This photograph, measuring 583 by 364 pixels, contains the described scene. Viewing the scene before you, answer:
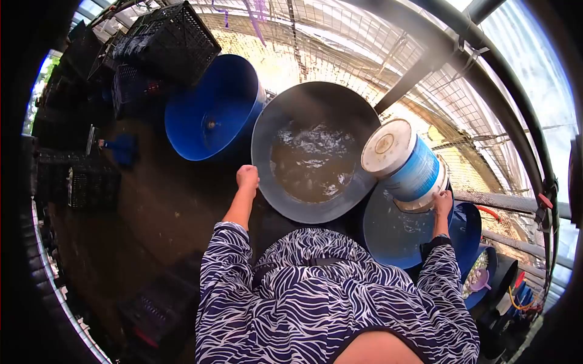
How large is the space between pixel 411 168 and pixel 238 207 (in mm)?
499

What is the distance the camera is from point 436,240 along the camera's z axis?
38.2 centimetres

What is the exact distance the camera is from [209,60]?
0.749 meters

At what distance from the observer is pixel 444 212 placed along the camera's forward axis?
42.5cm

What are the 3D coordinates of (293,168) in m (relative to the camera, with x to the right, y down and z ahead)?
(-0.040, -0.071, 1.097)

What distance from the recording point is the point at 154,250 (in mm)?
1169

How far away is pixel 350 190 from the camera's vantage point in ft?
3.486

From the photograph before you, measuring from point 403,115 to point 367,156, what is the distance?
1.530m

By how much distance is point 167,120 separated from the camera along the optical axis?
0.793 metres

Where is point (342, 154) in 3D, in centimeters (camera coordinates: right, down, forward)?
(24.9, -16.2, 109.1)

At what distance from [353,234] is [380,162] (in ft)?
1.125

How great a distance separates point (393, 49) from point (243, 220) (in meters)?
1.440

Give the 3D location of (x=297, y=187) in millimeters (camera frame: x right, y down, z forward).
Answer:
(-20, 36, 1111)

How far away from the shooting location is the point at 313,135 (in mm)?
1081

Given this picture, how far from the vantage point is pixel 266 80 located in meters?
1.108

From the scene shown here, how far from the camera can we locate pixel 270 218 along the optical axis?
0.721 m

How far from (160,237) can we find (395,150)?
1.664 metres
